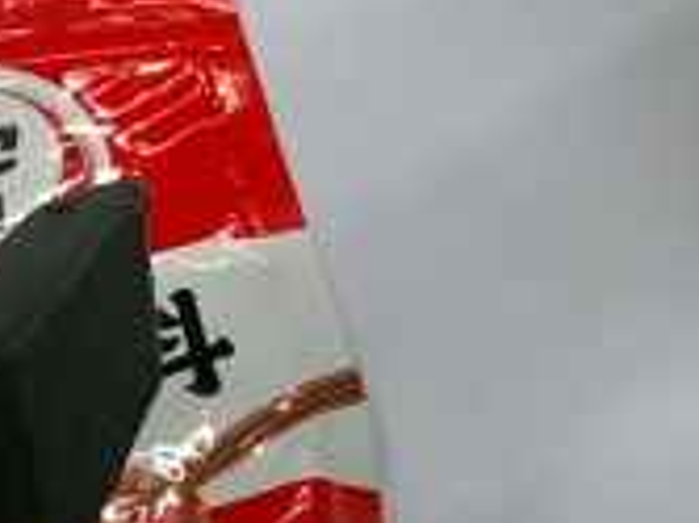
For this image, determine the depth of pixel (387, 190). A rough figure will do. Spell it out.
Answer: Nineteen centimetres
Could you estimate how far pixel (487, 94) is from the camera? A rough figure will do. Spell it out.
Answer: Twenty-one centimetres
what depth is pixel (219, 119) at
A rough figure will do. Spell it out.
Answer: Twenty centimetres
